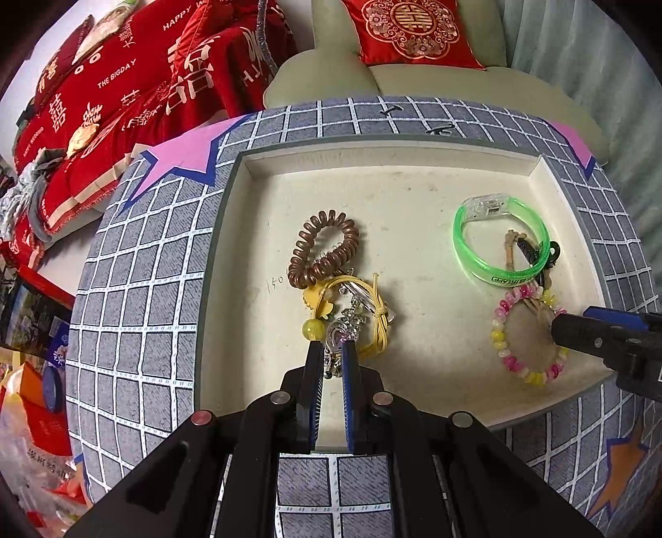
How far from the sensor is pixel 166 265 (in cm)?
19.3

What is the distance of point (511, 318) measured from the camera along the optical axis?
14.6 cm

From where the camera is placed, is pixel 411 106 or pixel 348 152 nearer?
pixel 348 152

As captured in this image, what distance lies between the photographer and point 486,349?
0.14m

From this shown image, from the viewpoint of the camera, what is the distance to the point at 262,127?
25.7 cm

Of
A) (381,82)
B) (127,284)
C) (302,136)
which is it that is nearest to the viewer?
(127,284)

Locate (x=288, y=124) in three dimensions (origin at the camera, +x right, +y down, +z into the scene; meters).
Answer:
(-0.053, -0.184, 0.252)

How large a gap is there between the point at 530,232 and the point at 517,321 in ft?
0.28

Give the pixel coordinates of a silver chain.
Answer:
[346, 327]

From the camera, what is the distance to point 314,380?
0.287 feet

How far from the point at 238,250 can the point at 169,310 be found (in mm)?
79

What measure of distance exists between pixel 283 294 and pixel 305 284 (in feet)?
0.07

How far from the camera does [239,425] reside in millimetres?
68

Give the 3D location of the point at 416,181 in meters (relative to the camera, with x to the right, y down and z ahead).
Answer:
(0.070, -0.086, 0.196)

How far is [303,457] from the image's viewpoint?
130 mm

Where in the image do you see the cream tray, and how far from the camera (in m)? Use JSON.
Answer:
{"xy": [413, 186], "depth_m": 0.194}

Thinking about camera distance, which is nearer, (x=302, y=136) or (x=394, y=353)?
(x=394, y=353)

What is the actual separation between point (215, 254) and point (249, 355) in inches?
2.75

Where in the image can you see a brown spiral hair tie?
(322, 248)

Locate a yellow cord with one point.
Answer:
(379, 315)

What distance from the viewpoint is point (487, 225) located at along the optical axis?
0.575 feet

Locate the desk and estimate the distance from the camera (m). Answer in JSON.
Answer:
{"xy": [136, 265], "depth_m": 0.198}
